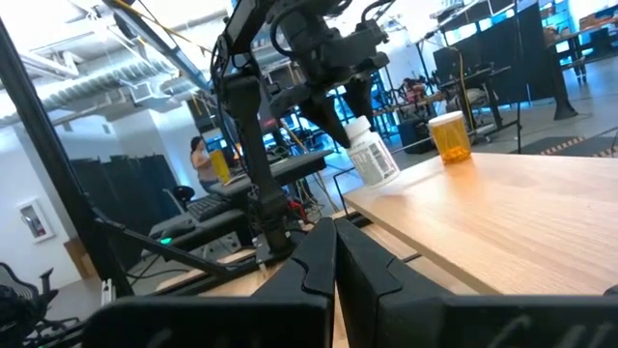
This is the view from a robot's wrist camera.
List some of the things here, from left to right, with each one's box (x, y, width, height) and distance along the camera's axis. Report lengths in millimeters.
1. black keyboard: [187, 194, 45, 28]; 1275 mm
2. yellow bottle: [429, 111, 42, 53]; 429 mm

